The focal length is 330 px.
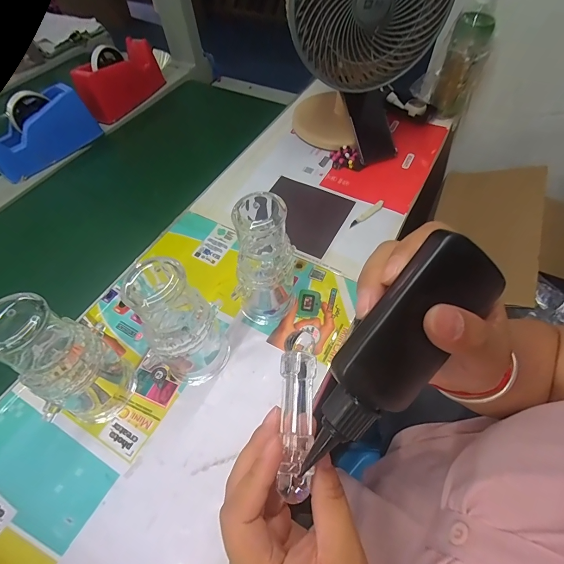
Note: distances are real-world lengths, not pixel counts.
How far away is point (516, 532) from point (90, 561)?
0.354 metres

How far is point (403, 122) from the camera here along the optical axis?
67.0 centimetres

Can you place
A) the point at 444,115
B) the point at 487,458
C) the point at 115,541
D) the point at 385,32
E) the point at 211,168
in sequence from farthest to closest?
the point at 211,168, the point at 444,115, the point at 385,32, the point at 115,541, the point at 487,458

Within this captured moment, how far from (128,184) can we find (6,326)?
0.630 metres

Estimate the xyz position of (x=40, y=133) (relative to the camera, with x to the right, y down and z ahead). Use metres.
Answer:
(-0.453, -0.278, 0.612)

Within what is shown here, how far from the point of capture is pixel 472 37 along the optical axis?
1.821ft

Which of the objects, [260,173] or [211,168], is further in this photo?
[211,168]

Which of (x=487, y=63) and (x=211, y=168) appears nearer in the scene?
(x=487, y=63)

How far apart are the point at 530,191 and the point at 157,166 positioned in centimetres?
82.6

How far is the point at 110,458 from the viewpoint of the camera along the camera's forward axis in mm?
356

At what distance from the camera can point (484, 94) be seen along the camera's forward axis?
0.650m

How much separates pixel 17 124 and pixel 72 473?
2.005ft

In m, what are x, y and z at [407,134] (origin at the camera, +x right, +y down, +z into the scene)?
(0.260, -0.306, 0.678)

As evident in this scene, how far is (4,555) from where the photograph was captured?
0.311 meters

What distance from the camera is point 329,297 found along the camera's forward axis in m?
0.460

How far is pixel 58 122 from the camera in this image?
0.627 metres

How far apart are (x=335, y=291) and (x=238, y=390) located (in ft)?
0.616

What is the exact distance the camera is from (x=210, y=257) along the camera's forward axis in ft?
1.651

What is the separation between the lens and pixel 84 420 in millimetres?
372

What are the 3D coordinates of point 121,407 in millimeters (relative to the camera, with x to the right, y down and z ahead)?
(-190, 148, 385)

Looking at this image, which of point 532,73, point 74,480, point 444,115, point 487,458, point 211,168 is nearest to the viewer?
point 487,458

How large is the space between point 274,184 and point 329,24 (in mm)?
245

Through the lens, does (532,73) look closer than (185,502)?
No
